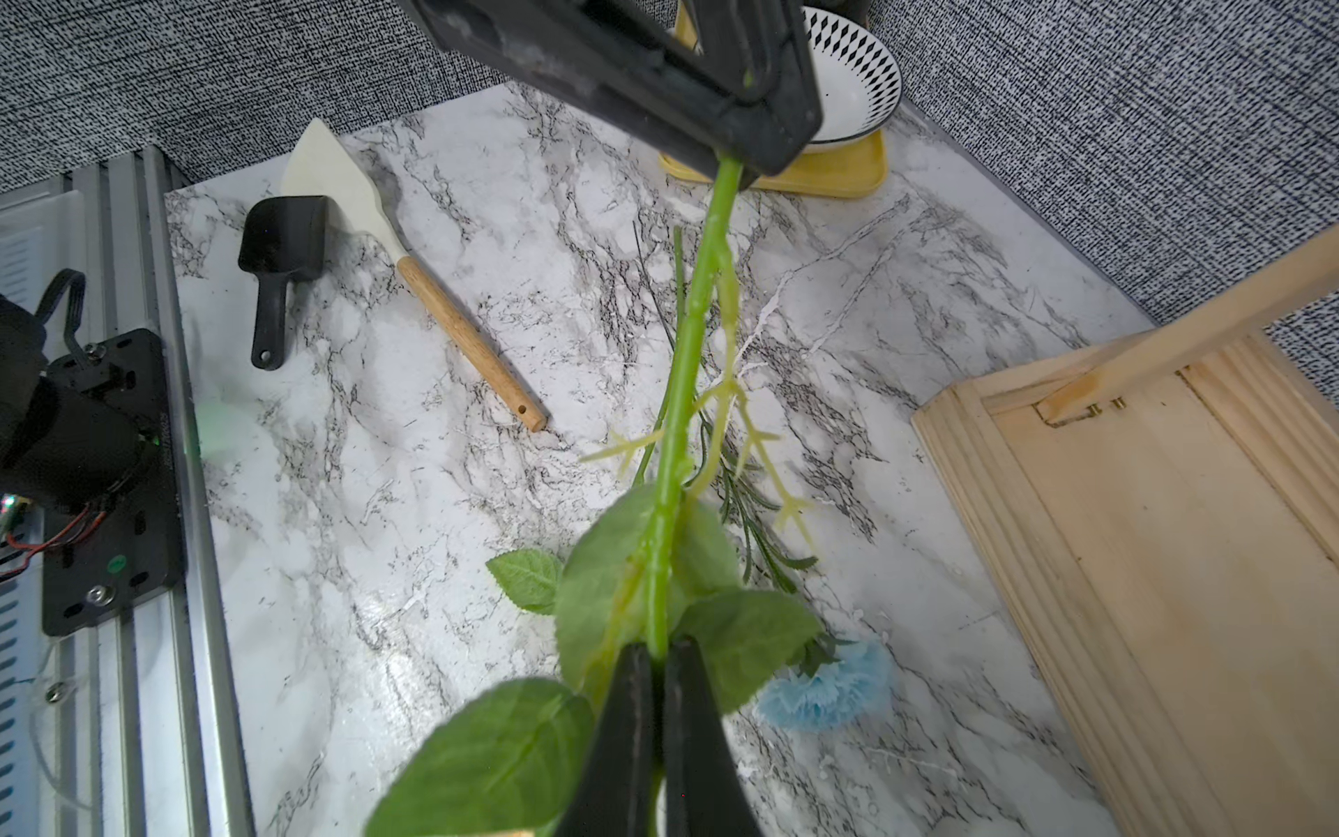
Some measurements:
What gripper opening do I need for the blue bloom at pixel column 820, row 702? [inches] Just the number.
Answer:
1.3
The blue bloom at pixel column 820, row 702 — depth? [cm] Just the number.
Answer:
22.9
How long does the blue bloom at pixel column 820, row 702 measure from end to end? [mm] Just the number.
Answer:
70
